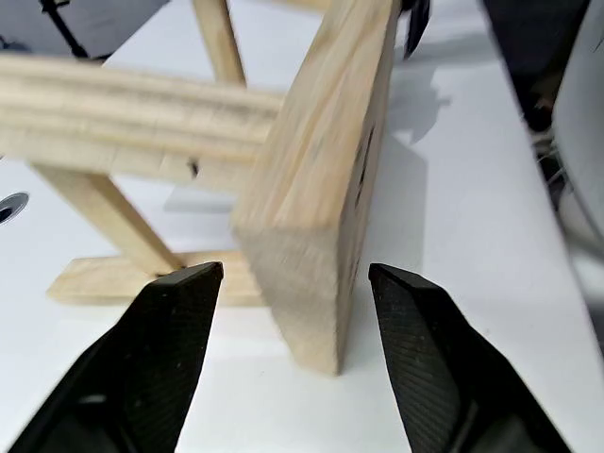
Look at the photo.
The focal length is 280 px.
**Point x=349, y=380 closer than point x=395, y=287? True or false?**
false

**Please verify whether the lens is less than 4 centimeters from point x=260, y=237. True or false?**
false

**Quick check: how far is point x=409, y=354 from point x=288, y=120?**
8.2 centimeters

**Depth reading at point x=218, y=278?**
9.3 centimeters

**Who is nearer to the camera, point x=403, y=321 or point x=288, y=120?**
point x=403, y=321

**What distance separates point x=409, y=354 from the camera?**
7.1 centimeters

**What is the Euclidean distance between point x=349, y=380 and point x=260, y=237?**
12.1 centimeters

